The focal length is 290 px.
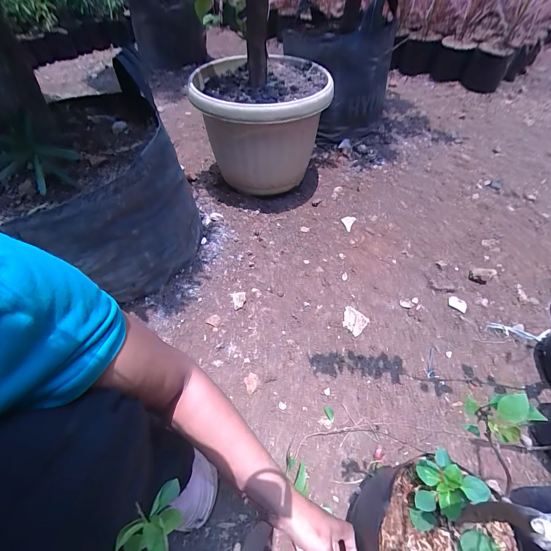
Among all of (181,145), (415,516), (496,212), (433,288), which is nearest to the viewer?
(415,516)

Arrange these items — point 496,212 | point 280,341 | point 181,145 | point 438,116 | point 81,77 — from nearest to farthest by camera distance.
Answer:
point 280,341 → point 496,212 → point 438,116 → point 181,145 → point 81,77

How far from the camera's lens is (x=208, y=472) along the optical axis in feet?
1.468

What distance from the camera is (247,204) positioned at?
874 millimetres

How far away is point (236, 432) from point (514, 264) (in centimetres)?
77.9

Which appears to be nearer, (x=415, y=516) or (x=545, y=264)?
(x=415, y=516)

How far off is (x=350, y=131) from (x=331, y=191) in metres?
0.271

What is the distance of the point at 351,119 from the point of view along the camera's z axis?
0.964 meters

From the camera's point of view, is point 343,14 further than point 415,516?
Yes

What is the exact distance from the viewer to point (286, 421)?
0.540 m

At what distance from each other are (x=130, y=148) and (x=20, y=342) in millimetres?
508

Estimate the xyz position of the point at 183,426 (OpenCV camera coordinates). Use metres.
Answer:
(-0.119, 0.195, 0.373)

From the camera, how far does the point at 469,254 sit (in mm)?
756

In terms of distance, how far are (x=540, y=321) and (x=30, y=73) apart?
44.82 inches

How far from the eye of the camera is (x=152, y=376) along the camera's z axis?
0.293 meters

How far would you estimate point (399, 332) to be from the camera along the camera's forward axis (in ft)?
2.130

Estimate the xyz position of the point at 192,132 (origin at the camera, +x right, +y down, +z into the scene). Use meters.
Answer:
(-0.355, -0.613, 1.233)

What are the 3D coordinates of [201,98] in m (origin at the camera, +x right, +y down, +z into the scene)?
(-0.176, -0.419, 0.683)

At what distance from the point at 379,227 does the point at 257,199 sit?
0.376 m

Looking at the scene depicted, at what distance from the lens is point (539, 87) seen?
118.7 centimetres

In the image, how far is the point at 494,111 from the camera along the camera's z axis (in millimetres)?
1066

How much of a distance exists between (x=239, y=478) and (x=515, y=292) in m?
0.733

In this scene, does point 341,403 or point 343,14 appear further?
point 343,14
